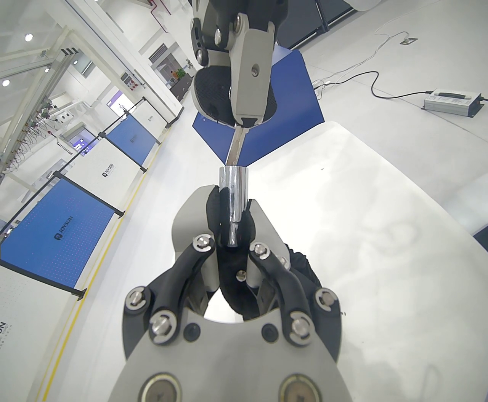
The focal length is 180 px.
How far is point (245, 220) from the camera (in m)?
0.112
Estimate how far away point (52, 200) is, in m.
2.496
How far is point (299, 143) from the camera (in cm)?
58.2
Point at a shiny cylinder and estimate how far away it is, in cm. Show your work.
Location: (233, 183)
Opposite edges: (233, 166), (233, 247)
Size in pixels = 247 − 166 = 81 px
Physical size ≈ 5.0 cm
Distance = focal length × physical size / size in pixels = 180 × 5.0 / 81 = 11.1 cm
